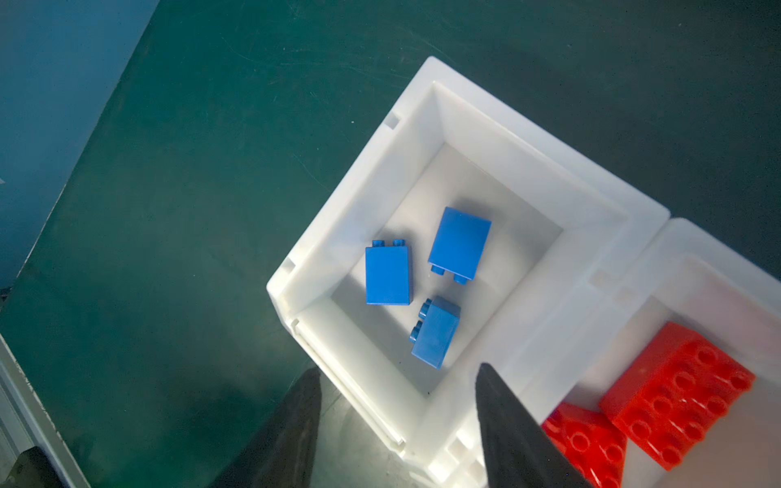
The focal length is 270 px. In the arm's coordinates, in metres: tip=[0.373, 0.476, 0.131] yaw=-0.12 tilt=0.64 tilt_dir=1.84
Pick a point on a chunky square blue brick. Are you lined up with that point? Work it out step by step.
Chunky square blue brick: at (462, 234)
Going straight down, the gripper lands at: (423, 329)
Offset right in the picture ≈ 0.025 m
Offset up in the picture ≈ 0.056 m
Picture right, in the arm's axes = (cos(yaw), sin(yaw)) = (cos(-0.12), sin(-0.12)) = (0.993, -0.120)
Picture up, in the arm's axes = (-sin(yaw), cos(yaw)) = (0.120, 0.993)
Move = offset right * picture right + offset up * picture up = 0.025 * (0.993, -0.120) + 0.056 * (0.120, 0.993) = (0.032, 0.053) m
New position = tip + move = (0.373, 0.476) + (0.032, 0.053) = (0.405, 0.529) m
Length of the move = sqrt(0.032^2 + 0.053^2) = 0.062 m
Lined up (within 0.02 m)? 0.062 >= 0.02, so no
